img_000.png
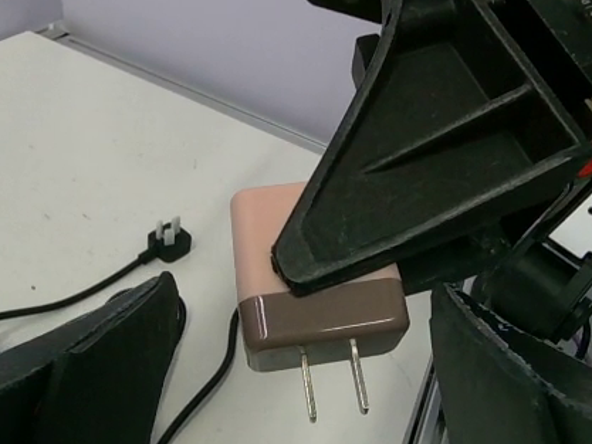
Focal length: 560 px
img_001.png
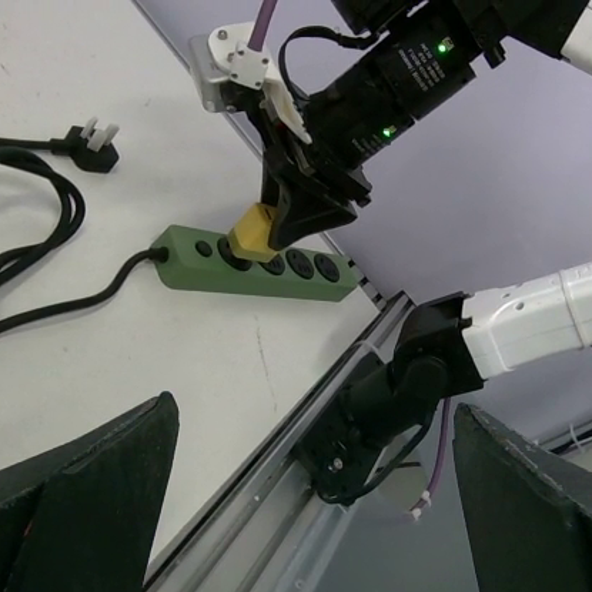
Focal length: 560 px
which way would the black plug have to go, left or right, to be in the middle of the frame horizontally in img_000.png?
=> right
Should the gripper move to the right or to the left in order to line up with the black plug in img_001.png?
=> left
